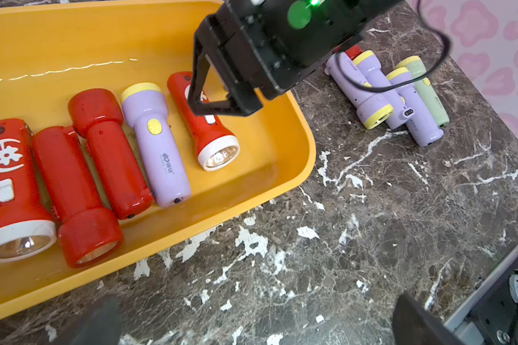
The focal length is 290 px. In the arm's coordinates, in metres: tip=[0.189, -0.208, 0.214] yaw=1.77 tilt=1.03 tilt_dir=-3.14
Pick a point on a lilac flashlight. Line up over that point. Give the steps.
Lilac flashlight: at (143, 103)
Spot straight below the gripper: (186, 320)
Gap right in the image ≈ -0.069 m
Gap up in the image ≈ 0.181 m
Image right, in the arm's axes = (cos(yaw), sin(yaw)) = (cos(1.77), sin(1.77)) = (-0.198, 0.980)
Image up, in the arm's axes = (-sin(yaw), cos(yaw)) = (-0.980, -0.198)
Move = gap right * image right + gap up * image up = -0.069 * (-0.198, 0.980) + 0.181 * (-0.980, -0.198) = (-0.164, -0.103) m
Target = tip + move = (0.189, -0.208) + (-0.164, -0.103) = (0.025, -0.311) m
Length of the move = sqrt((-0.164)^2 + (-0.103)^2) = 0.194 m
Already lined up (within 0.02 m)? 0.194 >= 0.02, so no
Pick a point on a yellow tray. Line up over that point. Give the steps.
Yellow tray: at (15, 58)
Spot straight below the gripper: (186, 320)
Gap right in the image ≈ -0.202 m
Gap up in the image ≈ 0.219 m
Image right, in the arm's axes = (cos(yaw), sin(yaw)) = (cos(1.77), sin(1.77)) = (-0.198, 0.980)
Image up, in the arm's axes = (-sin(yaw), cos(yaw)) = (-0.980, -0.198)
Move = gap right * image right + gap up * image up = -0.202 * (-0.198, 0.980) + 0.219 * (-0.980, -0.198) = (-0.175, -0.241) m
Target = tip + move = (0.189, -0.208) + (-0.175, -0.241) = (0.014, -0.449) m
Length of the move = sqrt((-0.175)^2 + (-0.241)^2) = 0.298 m
Already lined up (within 0.02 m)? 0.298 >= 0.02, so no
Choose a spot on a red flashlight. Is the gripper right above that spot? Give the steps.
Red flashlight: at (95, 110)
Spot straight below the gripper: (186, 320)
Gap right in the image ≈ -0.110 m
Gap up in the image ≈ 0.163 m
Image right, in the arm's axes = (cos(yaw), sin(yaw)) = (cos(1.77), sin(1.77)) = (-0.198, 0.980)
Image up, in the arm's axes = (-sin(yaw), cos(yaw)) = (-0.980, -0.198)
Move = gap right * image right + gap up * image up = -0.110 * (-0.198, 0.980) + 0.163 * (-0.980, -0.198) = (-0.138, -0.140) m
Target = tip + move = (0.189, -0.208) + (-0.138, -0.140) = (0.051, -0.348) m
Length of the move = sqrt((-0.138)^2 + (-0.140)^2) = 0.197 m
Lined up (within 0.02 m)? 0.197 >= 0.02, so no
